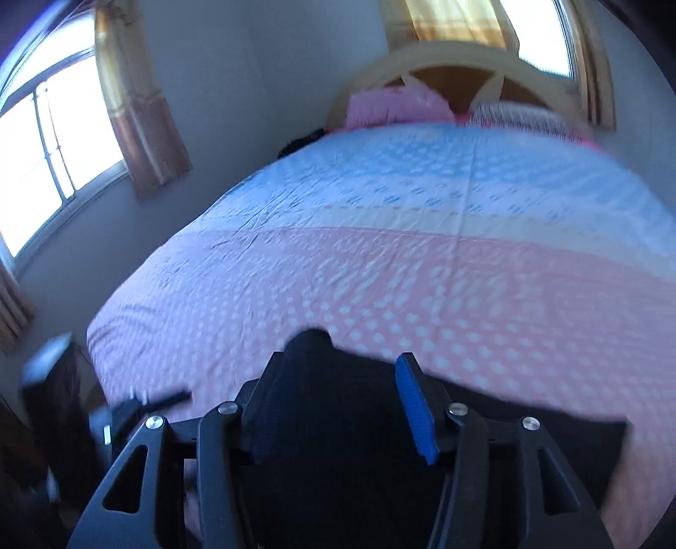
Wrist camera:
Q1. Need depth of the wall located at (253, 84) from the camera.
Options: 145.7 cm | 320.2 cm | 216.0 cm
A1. 145.7 cm

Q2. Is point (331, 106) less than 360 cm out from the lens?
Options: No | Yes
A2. Yes

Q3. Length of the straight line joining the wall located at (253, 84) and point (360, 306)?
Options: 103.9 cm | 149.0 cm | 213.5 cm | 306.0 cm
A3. 213.5 cm

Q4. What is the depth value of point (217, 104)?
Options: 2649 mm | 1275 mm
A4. 1275 mm

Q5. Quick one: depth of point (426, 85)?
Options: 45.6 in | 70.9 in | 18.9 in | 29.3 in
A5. 45.6 in

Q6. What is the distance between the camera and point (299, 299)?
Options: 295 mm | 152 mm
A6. 295 mm

